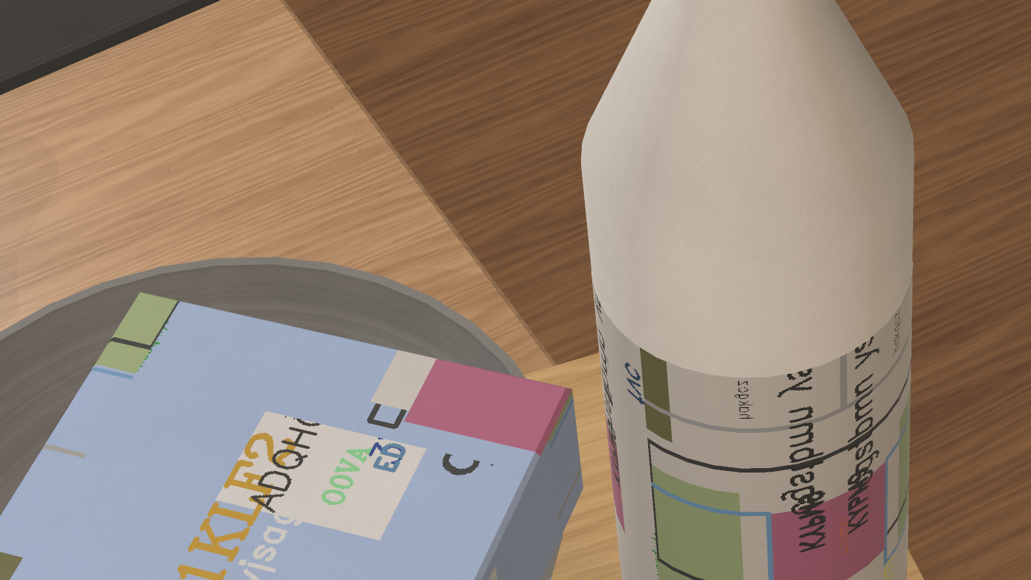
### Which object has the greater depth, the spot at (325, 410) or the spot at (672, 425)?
spot at (672, 425)

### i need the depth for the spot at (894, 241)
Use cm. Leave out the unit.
64.8

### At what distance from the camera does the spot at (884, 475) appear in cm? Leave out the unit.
70.3

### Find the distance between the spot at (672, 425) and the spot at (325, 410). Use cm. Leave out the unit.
22.2

